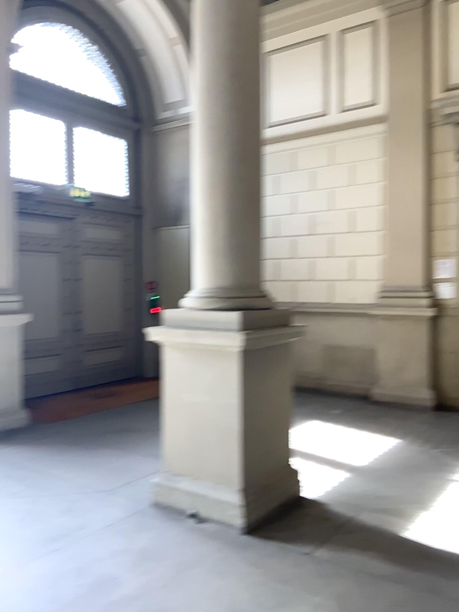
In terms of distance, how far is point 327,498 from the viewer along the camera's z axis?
4163 mm

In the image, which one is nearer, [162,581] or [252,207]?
[162,581]

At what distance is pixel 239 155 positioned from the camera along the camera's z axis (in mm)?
3886

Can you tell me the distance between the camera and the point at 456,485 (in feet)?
14.4

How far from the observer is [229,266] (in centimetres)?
393

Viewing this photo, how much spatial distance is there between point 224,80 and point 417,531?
3350 mm

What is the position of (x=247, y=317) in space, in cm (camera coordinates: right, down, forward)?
(12, 8, 379)

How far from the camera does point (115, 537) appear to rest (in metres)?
3.58

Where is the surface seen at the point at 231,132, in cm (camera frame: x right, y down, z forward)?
(2, -124, 388)

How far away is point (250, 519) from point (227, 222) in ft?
6.66

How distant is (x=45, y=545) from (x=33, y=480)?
1.15 m

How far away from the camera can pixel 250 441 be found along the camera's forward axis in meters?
3.86

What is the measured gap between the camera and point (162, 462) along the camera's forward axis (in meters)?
4.19

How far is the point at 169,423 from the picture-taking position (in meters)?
4.10

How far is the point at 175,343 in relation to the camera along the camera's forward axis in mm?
4009

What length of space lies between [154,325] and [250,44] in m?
2.15

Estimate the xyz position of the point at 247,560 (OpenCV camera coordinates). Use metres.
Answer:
(0.11, 1.49, 3.27)

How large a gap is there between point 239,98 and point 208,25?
1.94 feet

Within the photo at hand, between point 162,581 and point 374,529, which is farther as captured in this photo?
point 374,529

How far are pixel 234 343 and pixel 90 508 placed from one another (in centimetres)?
161
